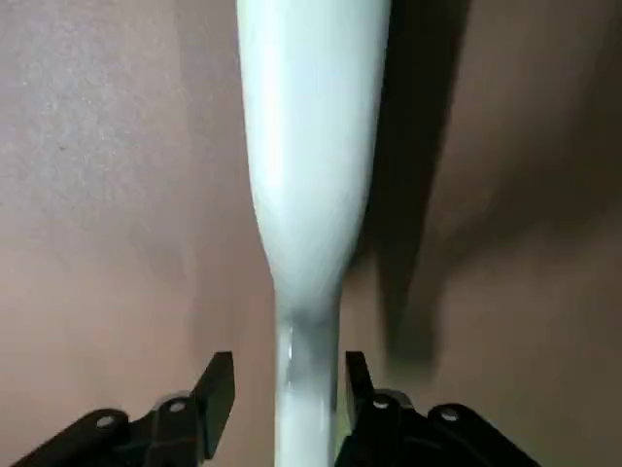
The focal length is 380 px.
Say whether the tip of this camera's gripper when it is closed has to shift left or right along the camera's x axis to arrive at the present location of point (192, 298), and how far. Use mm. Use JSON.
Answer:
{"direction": "left", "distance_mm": 56}

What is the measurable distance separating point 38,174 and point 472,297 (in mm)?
223

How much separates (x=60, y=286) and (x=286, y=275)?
5.97 inches

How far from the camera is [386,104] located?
6.11 inches

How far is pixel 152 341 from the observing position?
0.723 feet

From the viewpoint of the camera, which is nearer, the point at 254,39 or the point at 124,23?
the point at 254,39

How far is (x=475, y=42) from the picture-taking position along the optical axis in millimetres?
143

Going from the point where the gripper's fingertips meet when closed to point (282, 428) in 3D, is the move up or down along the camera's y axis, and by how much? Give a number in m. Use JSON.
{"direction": "down", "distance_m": 0.021}

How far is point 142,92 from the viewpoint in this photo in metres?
0.154

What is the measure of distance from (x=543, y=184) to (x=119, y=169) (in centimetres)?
19.3

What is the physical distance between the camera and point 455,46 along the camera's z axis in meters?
0.144

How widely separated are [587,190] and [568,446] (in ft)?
0.644

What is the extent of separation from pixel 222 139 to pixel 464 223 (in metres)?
0.119

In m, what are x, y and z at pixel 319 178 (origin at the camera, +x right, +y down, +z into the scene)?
(0.002, -0.016, 0.105)

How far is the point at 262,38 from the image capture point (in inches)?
3.71

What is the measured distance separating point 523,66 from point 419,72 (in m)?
0.041

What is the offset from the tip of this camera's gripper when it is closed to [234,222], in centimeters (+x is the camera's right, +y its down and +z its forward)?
(-2.9, -6.1, 2.6)

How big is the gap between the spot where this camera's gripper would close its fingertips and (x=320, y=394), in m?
0.022

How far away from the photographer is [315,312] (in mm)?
126

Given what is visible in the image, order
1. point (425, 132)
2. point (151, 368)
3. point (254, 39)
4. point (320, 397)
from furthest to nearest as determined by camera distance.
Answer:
1. point (151, 368)
2. point (425, 132)
3. point (320, 397)
4. point (254, 39)

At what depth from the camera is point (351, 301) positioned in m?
0.203

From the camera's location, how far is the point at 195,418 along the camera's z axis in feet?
0.344

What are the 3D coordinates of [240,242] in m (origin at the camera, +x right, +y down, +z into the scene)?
(-0.036, 0.004, 0.187)

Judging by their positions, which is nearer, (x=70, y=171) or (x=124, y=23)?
(x=124, y=23)

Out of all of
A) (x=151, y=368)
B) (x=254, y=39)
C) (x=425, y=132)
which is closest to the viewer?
(x=254, y=39)

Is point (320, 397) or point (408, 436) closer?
point (408, 436)

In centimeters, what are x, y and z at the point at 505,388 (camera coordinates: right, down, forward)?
(12.1, 9.6, 23.4)
